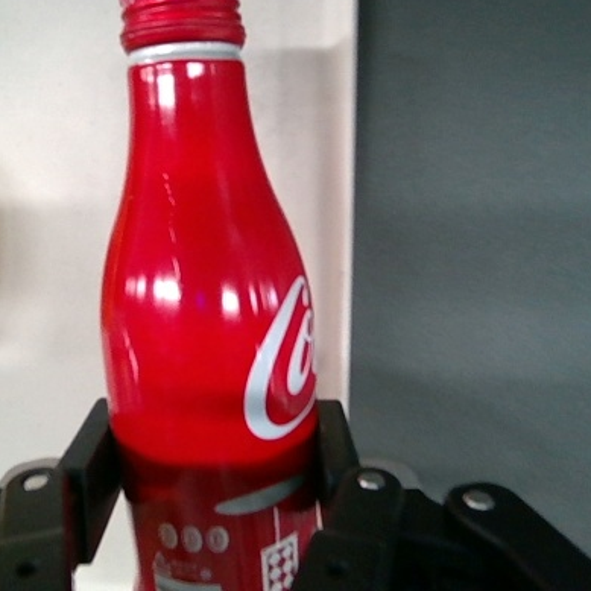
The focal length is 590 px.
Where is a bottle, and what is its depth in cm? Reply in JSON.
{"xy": [205, 310], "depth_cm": 11.2}
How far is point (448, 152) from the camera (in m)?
0.20
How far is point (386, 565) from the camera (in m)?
0.08
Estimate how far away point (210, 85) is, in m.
0.12
